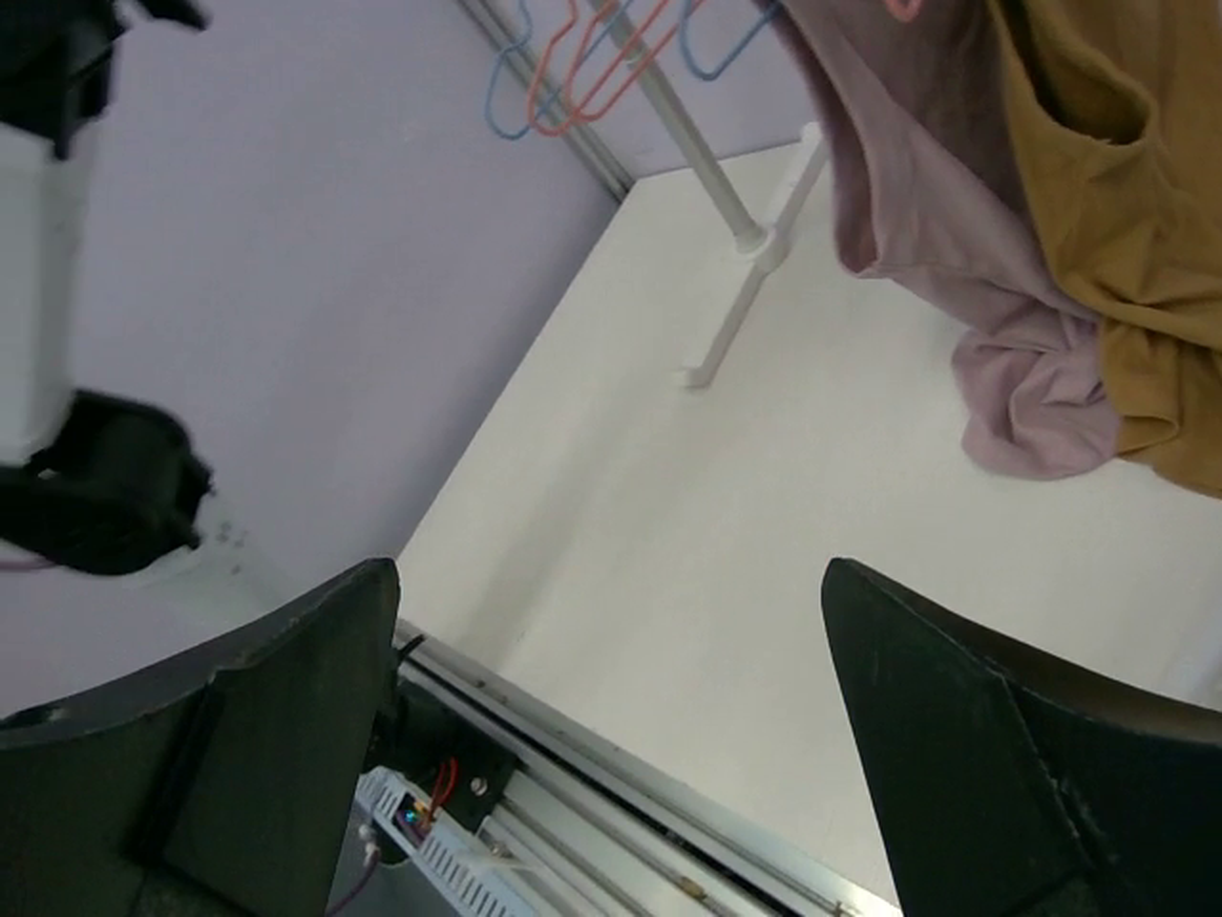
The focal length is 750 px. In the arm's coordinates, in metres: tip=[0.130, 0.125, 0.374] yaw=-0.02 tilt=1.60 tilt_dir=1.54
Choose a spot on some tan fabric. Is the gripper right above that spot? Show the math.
Tan fabric: at (1114, 81)
Going straight down, the gripper lands at: (1046, 900)
Offset right in the image ≈ 0.181 m
Offset up in the image ≈ 0.282 m
Image right, in the arm's axes = (cos(yaw), sin(yaw)) = (cos(-0.02), sin(-0.02)) = (1.000, -0.020)
Image up, in the arm's axes = (-sin(yaw), cos(yaw)) = (0.020, 1.000)
Move = offset right · image right + offset up · image up = 0.181 · (1.000, -0.020) + 0.282 · (0.020, 1.000) = (0.187, 0.278) m
Goal = tip + move = (0.130, 0.125) + (0.187, 0.278) = (0.317, 0.403) m
Distance to move = √(0.187² + 0.278²) = 0.335 m
Lined up (within 0.02 m)? 0.335 ≥ 0.02, so no
